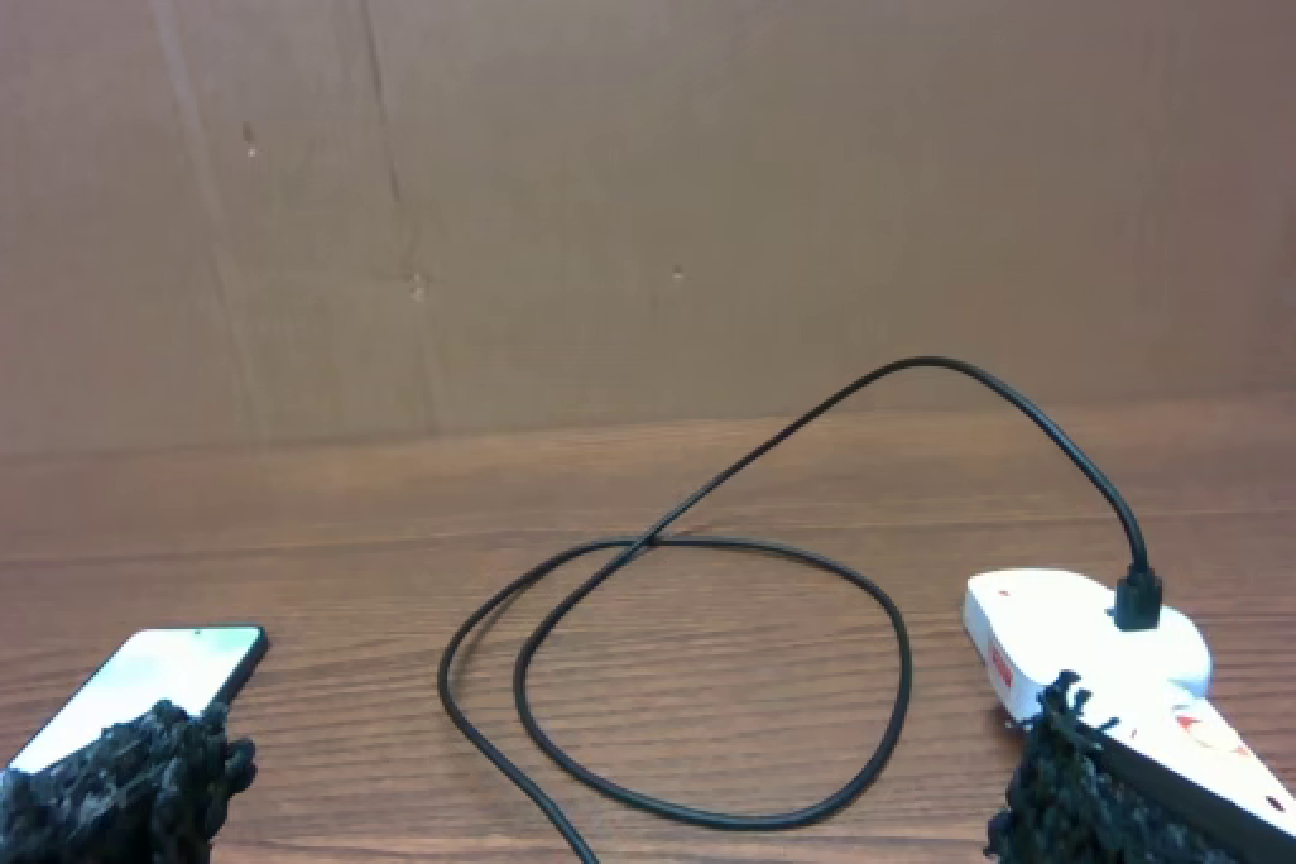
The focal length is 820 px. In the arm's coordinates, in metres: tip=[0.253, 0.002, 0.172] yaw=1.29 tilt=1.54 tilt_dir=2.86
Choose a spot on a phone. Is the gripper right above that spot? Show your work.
Phone: pixel (180, 665)
Going straight down, the gripper lands: below the image
Gap right in the image ≈ -0.239 m
Gap up in the image ≈ 0.249 m
Image right, in the arm's axes = (cos(yaw), sin(yaw)) = (cos(1.29), sin(1.29)) = (0.277, 0.961)
Image up, in the arm's axes = (-sin(yaw), cos(yaw)) = (-0.961, 0.277)
Move = gap right · image right + gap up · image up = -0.239 · (0.277, 0.961) + 0.249 · (-0.961, 0.277) = (-0.305, -0.161) m
Target = tip + move = (0.253, 0.002) + (-0.305, -0.161) = (-0.052, -0.159) m
Distance to move = √((-0.305)² + (-0.161)²) = 0.345 m
Lined up (within 0.02 m)? 0.345 ≥ 0.02, so no
